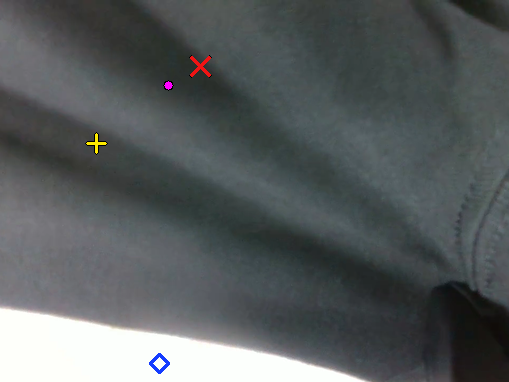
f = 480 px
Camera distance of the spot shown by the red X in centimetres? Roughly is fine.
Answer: 13 centimetres
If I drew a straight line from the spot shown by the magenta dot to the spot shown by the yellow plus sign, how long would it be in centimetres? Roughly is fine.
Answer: 3 centimetres
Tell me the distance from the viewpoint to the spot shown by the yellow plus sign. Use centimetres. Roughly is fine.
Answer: 14 centimetres
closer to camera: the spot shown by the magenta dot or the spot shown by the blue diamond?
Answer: The spot shown by the magenta dot
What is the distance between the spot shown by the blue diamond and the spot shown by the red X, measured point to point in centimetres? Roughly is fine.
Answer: 11 centimetres
